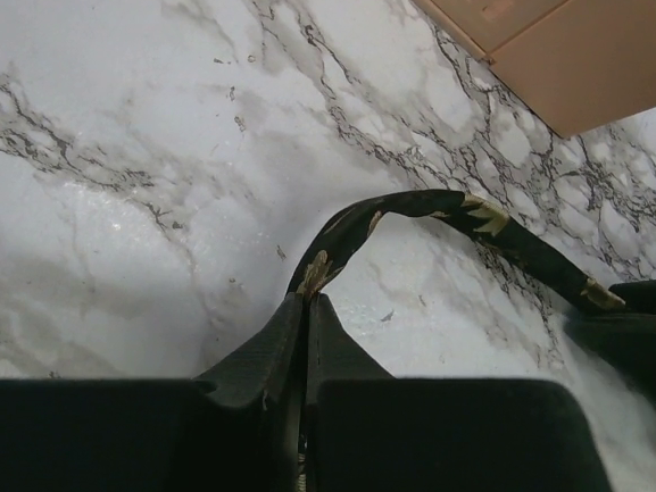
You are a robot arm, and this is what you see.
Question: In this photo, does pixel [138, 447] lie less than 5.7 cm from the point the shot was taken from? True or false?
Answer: true

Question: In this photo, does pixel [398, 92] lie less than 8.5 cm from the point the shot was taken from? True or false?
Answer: false

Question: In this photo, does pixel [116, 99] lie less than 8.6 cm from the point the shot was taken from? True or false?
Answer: false

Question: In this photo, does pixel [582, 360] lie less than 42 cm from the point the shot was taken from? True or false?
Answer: true

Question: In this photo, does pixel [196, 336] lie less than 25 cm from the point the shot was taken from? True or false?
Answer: true

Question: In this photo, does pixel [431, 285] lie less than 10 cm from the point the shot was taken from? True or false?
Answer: false

